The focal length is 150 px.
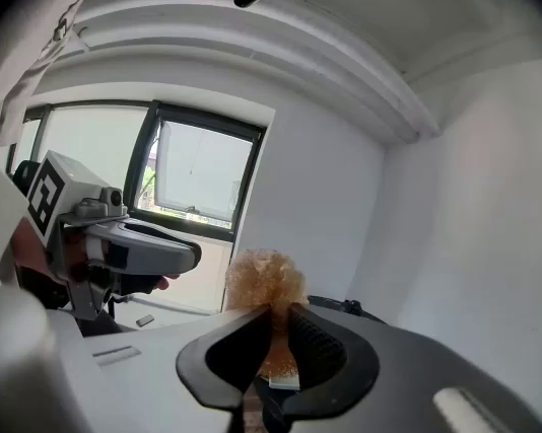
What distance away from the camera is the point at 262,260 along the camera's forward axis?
11.3cm

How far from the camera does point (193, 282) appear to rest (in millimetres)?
1225

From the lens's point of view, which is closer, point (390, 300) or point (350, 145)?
point (390, 300)

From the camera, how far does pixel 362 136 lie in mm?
1172

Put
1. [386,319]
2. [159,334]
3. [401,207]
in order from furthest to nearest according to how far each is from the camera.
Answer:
[401,207] → [386,319] → [159,334]

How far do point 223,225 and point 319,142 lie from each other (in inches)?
42.51

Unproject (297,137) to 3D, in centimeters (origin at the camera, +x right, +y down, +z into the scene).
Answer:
(18.4, -56.0, 101.8)

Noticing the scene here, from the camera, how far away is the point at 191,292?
4.013 feet

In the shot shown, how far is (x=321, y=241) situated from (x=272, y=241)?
1.251 feet

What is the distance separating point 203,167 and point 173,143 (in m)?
0.37

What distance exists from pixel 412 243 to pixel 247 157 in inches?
59.17

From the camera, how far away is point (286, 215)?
3.353 feet

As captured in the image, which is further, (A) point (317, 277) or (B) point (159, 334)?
(A) point (317, 277)

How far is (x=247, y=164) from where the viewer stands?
1332 millimetres

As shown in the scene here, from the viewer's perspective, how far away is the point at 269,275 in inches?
4.24

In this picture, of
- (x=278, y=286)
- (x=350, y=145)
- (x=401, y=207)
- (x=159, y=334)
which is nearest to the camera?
(x=159, y=334)

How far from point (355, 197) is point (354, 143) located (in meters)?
0.46

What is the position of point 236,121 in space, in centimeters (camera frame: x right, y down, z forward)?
(-29.3, -81.7, 120.6)

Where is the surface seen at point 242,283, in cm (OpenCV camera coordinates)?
(-2.3, 5.1, 11.0)

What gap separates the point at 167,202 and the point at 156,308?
3.318 feet

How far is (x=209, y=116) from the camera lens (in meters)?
1.14

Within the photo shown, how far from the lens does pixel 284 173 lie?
3.298 feet
